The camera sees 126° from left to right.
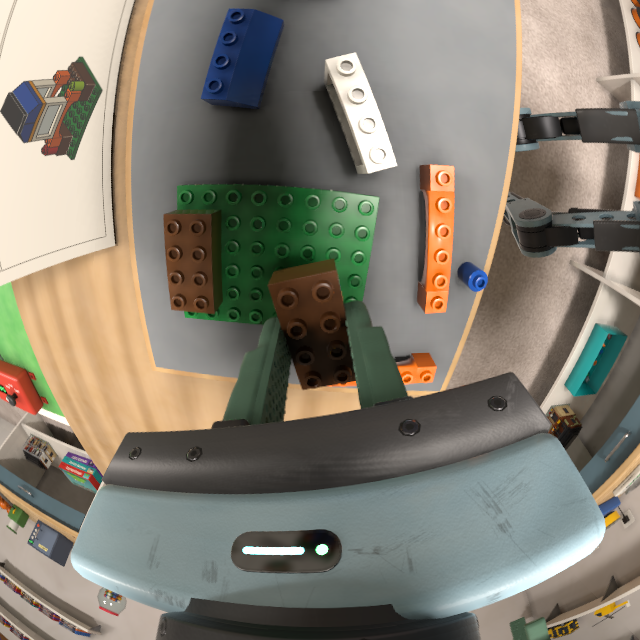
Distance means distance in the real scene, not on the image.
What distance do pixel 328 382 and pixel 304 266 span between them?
0.207ft

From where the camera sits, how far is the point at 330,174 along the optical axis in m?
0.162

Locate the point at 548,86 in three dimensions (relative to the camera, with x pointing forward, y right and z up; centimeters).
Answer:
(61.9, 89.3, 91.2)

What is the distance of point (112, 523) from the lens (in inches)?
1.67

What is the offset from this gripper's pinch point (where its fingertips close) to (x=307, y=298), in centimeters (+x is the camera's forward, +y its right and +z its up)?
(-2.0, -0.4, 1.3)

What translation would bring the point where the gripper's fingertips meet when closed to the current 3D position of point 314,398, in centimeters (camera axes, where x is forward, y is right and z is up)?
(10.6, -0.4, -6.8)

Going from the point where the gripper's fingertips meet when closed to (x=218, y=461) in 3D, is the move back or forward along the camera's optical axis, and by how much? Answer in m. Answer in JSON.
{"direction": "back", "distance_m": 0.094}

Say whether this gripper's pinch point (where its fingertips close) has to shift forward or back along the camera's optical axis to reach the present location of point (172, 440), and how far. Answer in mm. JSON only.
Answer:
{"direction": "back", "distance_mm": 87}

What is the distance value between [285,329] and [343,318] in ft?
0.093

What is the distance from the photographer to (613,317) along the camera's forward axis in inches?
33.73

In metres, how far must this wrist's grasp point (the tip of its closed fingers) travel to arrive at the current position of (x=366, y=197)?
0.083

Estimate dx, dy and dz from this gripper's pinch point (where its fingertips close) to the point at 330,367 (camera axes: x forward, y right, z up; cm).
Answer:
(-0.2, 0.7, -2.2)

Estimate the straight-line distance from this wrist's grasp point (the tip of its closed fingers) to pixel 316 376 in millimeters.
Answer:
26

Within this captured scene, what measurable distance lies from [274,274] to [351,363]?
0.060 m

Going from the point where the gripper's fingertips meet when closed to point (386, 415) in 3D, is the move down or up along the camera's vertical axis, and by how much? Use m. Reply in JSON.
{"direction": "down", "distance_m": 0.018}

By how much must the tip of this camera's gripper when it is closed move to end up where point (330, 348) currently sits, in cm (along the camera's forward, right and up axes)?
(-1.2, 0.6, -1.1)

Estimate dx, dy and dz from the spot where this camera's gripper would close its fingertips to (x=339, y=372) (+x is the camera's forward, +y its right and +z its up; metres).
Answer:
(-0.005, 0.011, -0.024)

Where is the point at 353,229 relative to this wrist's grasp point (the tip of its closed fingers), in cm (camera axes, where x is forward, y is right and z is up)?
(2.0, 2.2, 5.9)

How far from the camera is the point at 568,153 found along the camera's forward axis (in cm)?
74.4

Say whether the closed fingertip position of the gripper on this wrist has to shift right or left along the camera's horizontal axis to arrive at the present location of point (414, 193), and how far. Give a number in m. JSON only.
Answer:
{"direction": "right", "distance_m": 0.061}
